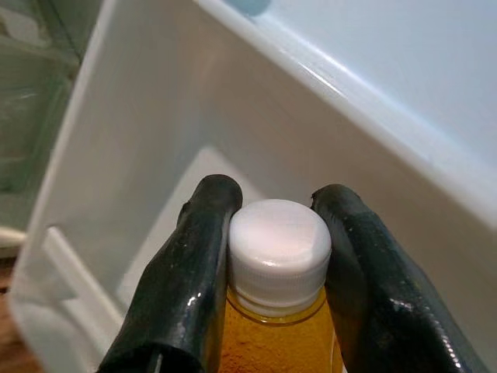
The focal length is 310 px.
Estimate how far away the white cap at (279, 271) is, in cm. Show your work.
True span ≈ 3.0 cm
Opposite edges: (279, 200), (279, 316)
Span in the image = 316 − 200 = 116 px
Depth = focal length × true span / span in the image = 310 × 3.0 / 116 = 8.0 cm
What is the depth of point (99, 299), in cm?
23.0
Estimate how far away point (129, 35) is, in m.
0.168
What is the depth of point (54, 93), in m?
0.356
